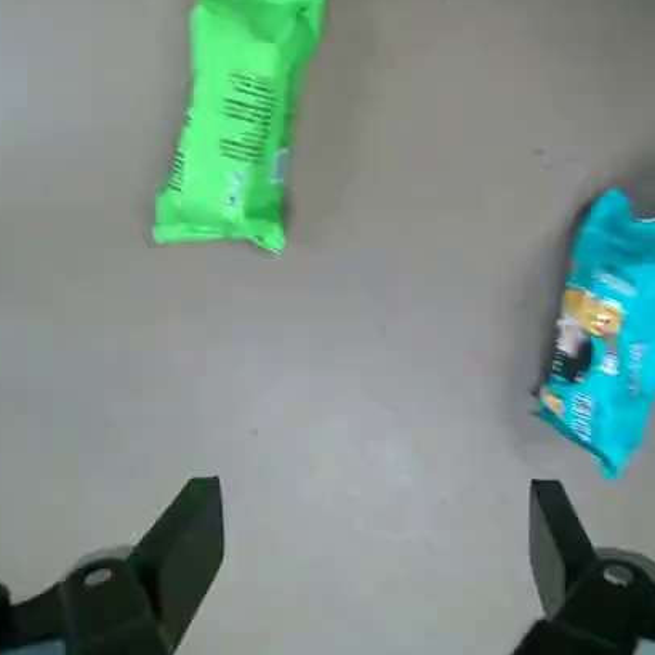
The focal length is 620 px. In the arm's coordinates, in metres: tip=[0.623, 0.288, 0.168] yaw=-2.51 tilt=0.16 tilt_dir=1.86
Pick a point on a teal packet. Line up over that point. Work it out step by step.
Teal packet: at (633, 265)
Where the gripper would land: (415, 300)
Error right in the picture ~ 0.093 m
Error up in the picture ~ 0.030 m
Picture right, in the arm's axes = (cos(yaw), sin(yaw)) = (cos(-2.51), sin(-2.51)) = (-0.807, -0.590)
Picture up, in the arm's axes = (-sin(yaw), cos(yaw)) = (0.590, -0.807)
Move = error right * picture right + error up * picture up = 0.093 * (-0.807, -0.590) + 0.030 * (0.590, -0.807) = (-0.057, -0.079) m
New position = tip + move = (0.623, 0.288) + (-0.057, -0.079) = (0.566, 0.209) m
Length of the move = sqrt((-0.057)**2 + (-0.079)**2) = 0.097 m
Lined up to begin with (within 0.02 m)? 0.097 >= 0.02, so no
